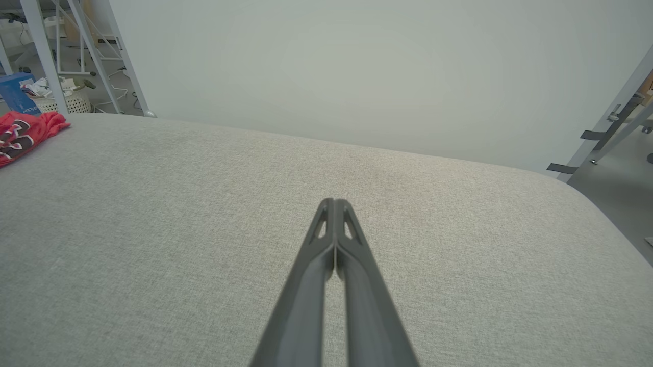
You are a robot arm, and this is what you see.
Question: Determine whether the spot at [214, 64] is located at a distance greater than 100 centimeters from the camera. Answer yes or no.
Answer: no

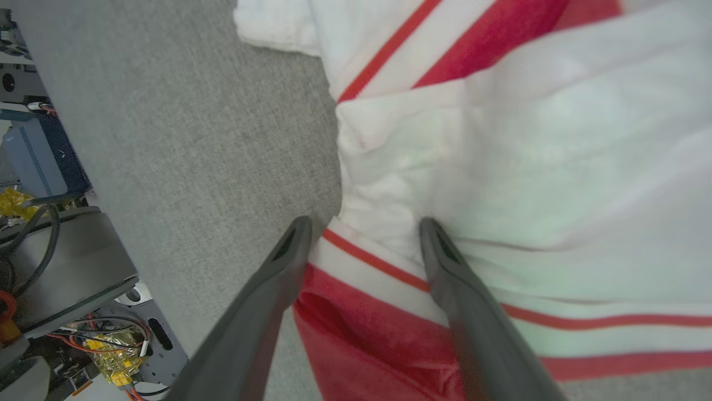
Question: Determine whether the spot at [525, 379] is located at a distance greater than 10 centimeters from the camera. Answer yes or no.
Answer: no

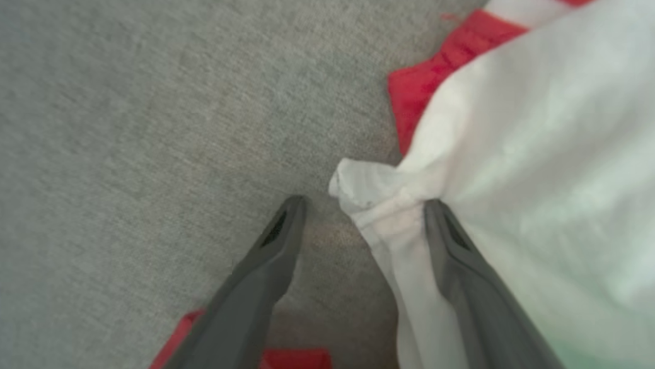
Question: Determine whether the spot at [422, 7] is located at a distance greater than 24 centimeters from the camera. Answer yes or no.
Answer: no

